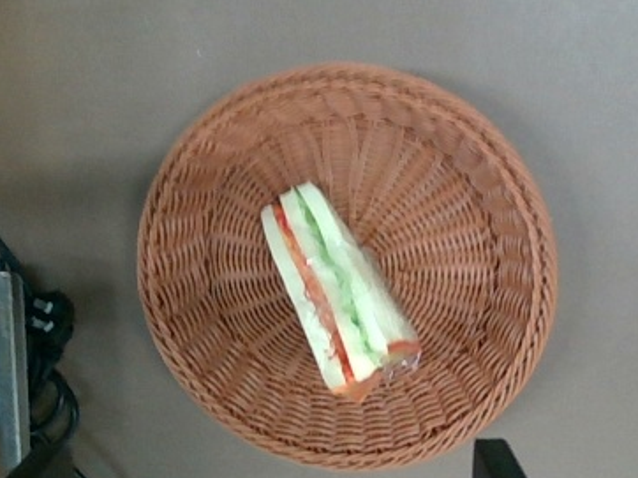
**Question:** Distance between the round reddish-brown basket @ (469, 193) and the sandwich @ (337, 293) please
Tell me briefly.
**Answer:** Roughly 12.7 centimetres in a straight line.

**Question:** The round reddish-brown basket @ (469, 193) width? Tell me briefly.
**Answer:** 28.9 centimetres

